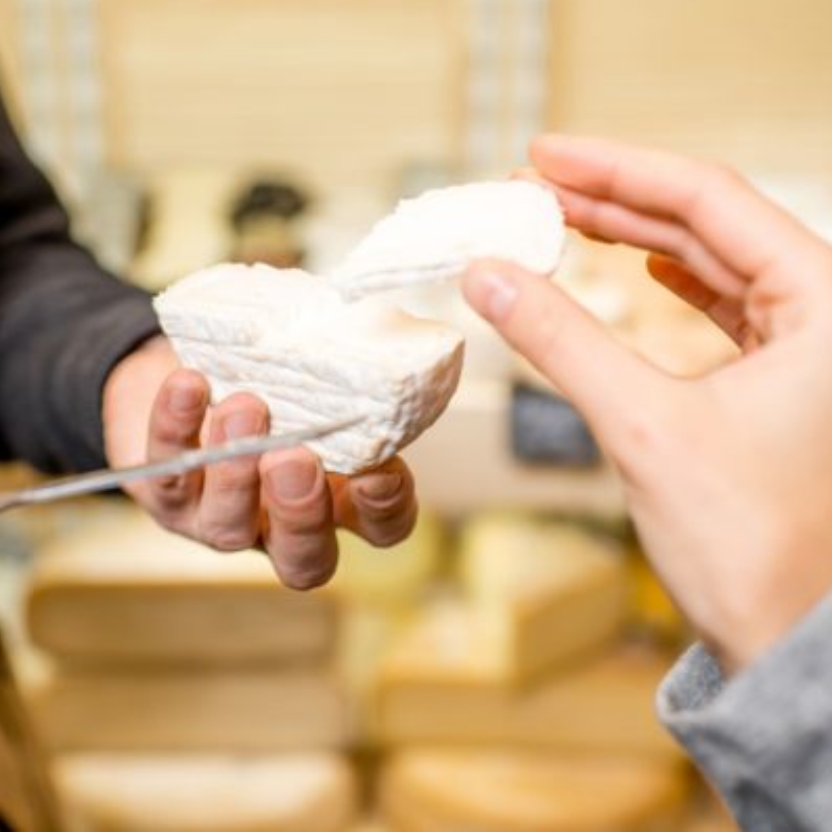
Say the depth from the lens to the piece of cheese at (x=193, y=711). 1.63m
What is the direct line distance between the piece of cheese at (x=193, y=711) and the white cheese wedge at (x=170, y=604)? 0.10m
